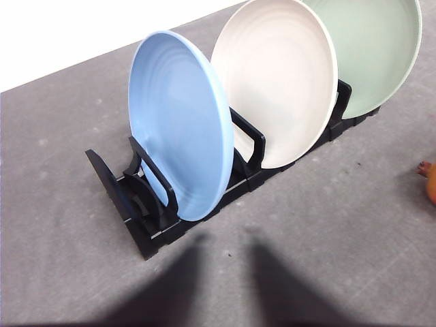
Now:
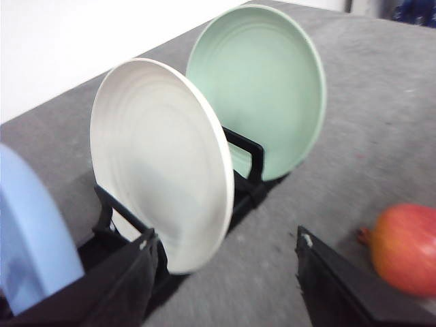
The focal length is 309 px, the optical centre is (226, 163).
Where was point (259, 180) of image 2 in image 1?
[340, 118]
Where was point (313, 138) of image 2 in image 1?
[398, 84]
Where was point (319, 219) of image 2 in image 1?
[384, 156]
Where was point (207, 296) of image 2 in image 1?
[285, 191]
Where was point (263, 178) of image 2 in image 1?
[344, 117]
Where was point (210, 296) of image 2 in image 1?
[288, 191]
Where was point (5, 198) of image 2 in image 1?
[204, 66]
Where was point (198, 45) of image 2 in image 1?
out of view
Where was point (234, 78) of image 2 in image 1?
[333, 28]
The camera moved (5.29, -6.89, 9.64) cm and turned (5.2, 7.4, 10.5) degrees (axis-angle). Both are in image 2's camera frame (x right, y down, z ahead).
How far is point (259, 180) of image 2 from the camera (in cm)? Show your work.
Match in image 1: (340, 118)
Lens distortion: small
Corrected for the turn = (340, 118) rotated by (-5.2, -7.4, -10.5) degrees = (289, 132)
Parallax in y = 132 - 180 = -48 px
Pixels from centre = 132 - 163 = -31 px
Depth = (focal length · move down - pixels from centre · move ahead) / parallax = (309 · (-6.89) - (-31) · 9.64) / (-48) = (-2129.01 - (-298.84)) / (-48) = -1830.17 / (-48) = 38.1 cm
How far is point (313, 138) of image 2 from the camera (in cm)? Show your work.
Match in image 1: (398, 84)
Lens distortion: small
Corrected for the turn = (398, 84) rotated by (-5.2, -7.4, -10.5) degrees = (333, 93)
Parallax in y = 93 - 138 = -45 px
Pixels from centre = 93 - 163 = -70 px
Depth = (focal length · move down - pixels from centre · move ahead) / parallax = (309 · (-6.89) - (-70) · 9.64) / (-45) = (-2129.01 - (-674.8)) / (-45) = -1454.21 / (-45) = 32.3 cm
